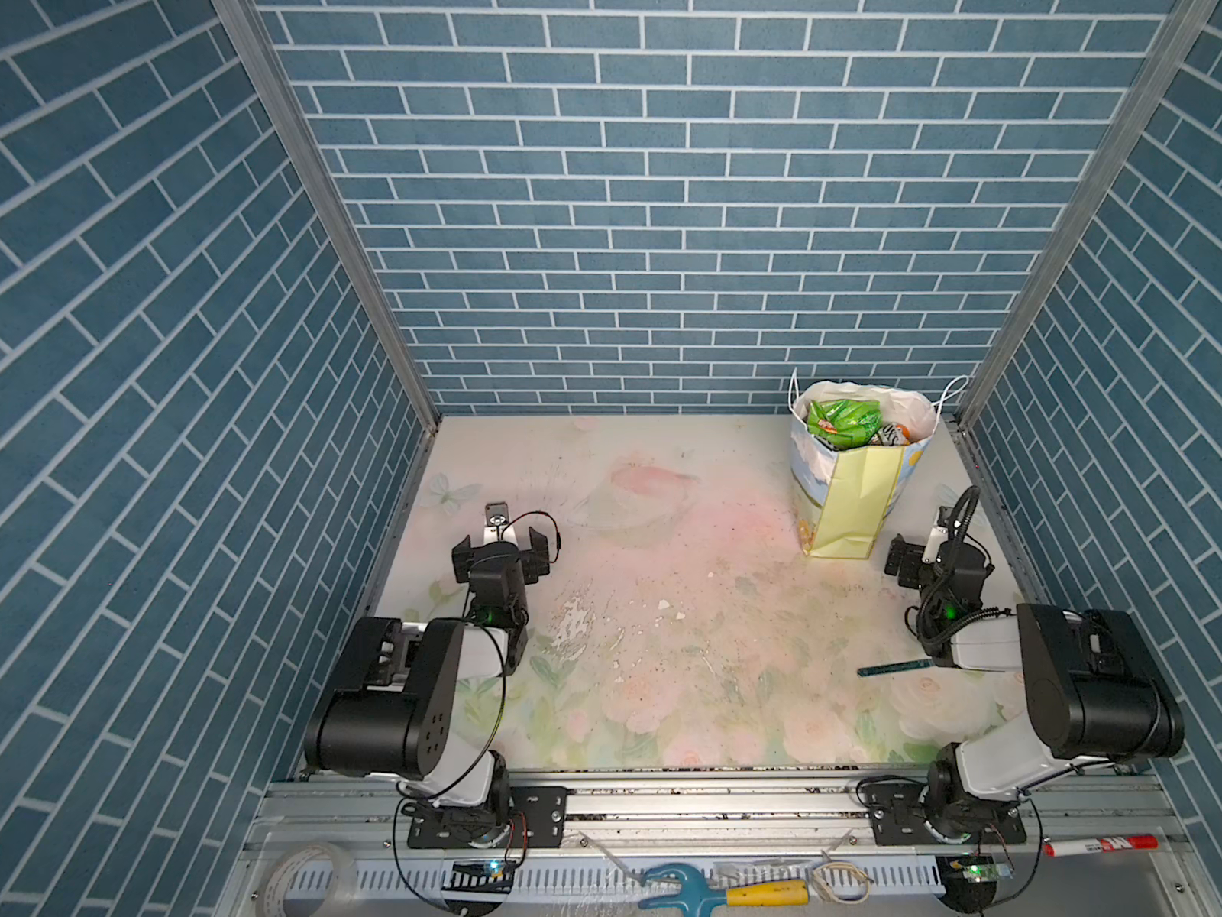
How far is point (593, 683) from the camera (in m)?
0.875
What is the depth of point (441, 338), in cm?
113.6
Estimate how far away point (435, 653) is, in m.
0.487
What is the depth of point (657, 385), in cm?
122.7
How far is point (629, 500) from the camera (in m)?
1.104
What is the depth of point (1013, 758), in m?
0.559
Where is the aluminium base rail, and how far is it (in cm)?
(780, 821), 76.3 cm
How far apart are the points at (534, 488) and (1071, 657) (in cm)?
90.6
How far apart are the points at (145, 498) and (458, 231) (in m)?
0.601
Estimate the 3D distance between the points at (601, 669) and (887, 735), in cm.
44.0
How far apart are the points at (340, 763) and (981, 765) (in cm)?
63.1
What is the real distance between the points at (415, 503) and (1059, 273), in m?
1.257
